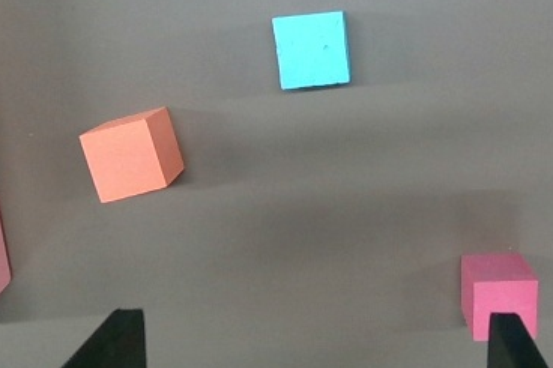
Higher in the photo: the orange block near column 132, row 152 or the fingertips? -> The orange block near column 132, row 152
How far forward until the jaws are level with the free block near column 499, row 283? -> 34.9 cm
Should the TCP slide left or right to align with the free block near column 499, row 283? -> Right
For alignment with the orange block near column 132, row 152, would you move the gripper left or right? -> Left
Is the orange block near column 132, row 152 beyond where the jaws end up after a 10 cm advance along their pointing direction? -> Yes
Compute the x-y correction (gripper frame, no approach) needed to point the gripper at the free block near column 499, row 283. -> Right 13.9 cm; down 12.8 cm
